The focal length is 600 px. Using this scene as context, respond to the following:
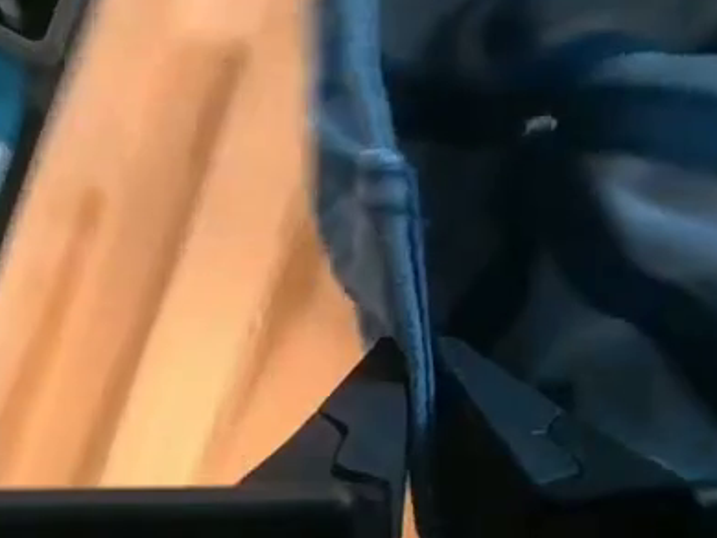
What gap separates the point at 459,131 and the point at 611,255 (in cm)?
5.8

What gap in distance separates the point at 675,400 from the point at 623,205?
0.052 m

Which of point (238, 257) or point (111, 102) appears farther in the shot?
point (111, 102)

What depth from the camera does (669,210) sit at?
15.5 centimetres

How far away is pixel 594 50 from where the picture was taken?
0.169 meters

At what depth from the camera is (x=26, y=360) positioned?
0.816 ft

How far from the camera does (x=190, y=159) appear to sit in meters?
0.230

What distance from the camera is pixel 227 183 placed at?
221mm

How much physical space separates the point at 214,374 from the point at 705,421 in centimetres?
15.1

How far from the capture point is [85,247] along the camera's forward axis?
24.6 centimetres

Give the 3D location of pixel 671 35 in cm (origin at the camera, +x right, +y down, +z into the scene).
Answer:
(8.7, -6.5, 16.2)

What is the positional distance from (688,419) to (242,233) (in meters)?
0.150

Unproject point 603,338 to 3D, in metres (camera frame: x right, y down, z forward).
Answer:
(0.065, 0.018, 0.158)

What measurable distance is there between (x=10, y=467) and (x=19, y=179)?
0.124 m

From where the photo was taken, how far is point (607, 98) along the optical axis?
0.542 feet

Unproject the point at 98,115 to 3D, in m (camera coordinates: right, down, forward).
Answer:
(-0.111, -0.066, 0.255)

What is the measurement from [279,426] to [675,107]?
5.94 inches

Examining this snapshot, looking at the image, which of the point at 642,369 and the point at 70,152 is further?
the point at 70,152

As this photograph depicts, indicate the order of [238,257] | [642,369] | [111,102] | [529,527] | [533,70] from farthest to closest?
[111,102], [238,257], [533,70], [642,369], [529,527]

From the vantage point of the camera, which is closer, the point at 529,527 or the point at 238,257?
the point at 529,527

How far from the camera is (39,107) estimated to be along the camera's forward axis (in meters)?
0.271

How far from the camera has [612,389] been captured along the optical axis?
155 millimetres

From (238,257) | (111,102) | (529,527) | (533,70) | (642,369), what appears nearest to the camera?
(529,527)
